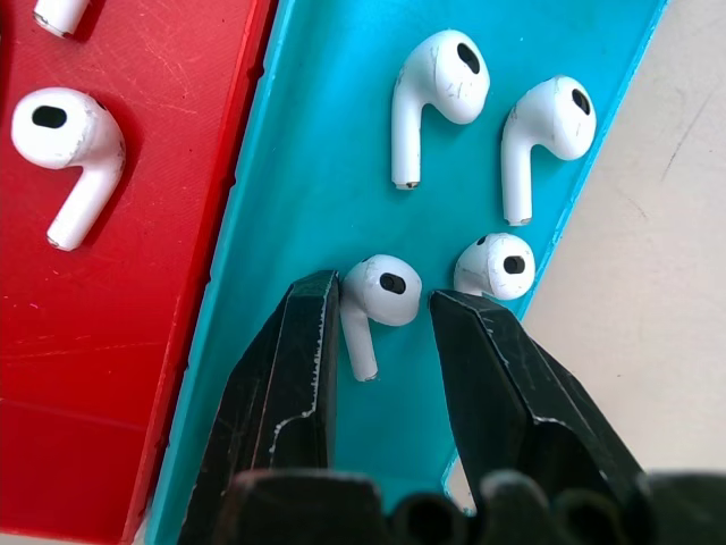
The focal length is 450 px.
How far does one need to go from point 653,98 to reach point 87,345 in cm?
14.1

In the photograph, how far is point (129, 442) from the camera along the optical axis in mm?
103

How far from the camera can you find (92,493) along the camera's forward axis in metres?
0.09

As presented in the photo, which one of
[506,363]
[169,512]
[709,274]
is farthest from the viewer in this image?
[709,274]

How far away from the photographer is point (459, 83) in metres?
0.08

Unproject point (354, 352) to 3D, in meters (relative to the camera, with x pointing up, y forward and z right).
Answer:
(-0.019, 0.103, -0.001)

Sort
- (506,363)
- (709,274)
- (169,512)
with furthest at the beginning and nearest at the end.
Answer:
(709,274)
(169,512)
(506,363)

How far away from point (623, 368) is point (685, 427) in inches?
1.26

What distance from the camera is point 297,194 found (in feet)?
0.32

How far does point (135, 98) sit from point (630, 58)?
10.4 centimetres

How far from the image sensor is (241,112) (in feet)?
0.22

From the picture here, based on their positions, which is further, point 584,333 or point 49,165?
point 584,333

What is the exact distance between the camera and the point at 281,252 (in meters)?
0.10

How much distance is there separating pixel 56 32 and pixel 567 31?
0.323 ft

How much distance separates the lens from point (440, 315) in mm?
92

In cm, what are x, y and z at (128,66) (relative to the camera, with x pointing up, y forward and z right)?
(3.9, 8.5, -4.3)

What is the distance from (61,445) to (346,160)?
8.9 cm

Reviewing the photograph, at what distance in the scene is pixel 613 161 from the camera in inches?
4.12

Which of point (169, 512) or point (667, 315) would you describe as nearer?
point (169, 512)

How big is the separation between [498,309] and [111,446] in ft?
0.30

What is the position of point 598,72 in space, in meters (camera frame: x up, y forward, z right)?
(0.043, 0.097, 0.053)

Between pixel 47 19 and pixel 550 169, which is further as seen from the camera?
pixel 550 169

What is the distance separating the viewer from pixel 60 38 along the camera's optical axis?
8.2 centimetres
